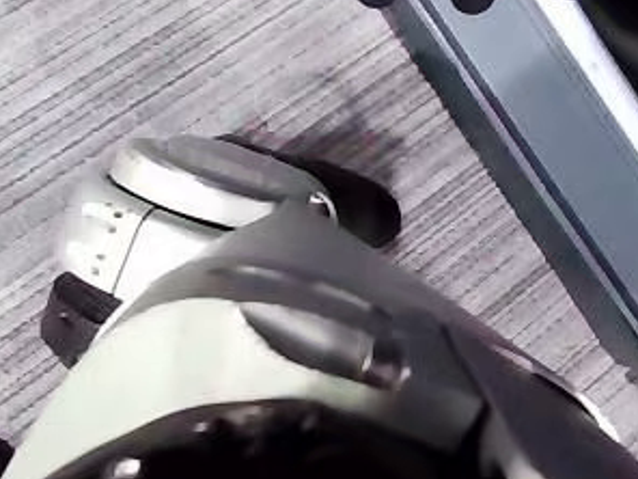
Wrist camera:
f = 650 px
How much distance lies between the point at <248, 108> and the point at <414, 454>, point to point, in centimetres? Leave out the unit.
50.7

How much distance lies between the point at <378, 357> and the point at <328, 395>, point to point, in centimetres? Leave out the unit.
1.4

How much distance lies between the point at <261, 93> and the point at <272, 89>, point to point, in centimetres? Leave out the unit.
1.0

Is the point at <365, 203> further away from the camera than the point at <328, 395>? (Y/N)
Y

Going by depth from the camera, is the point at <378, 357> the nearer one relative to the point at <414, 454>? (Y/N)
N

Need depth of the point at <248, 108> from the camera. (Unit: centimetres) Leave out the unit.
59.5

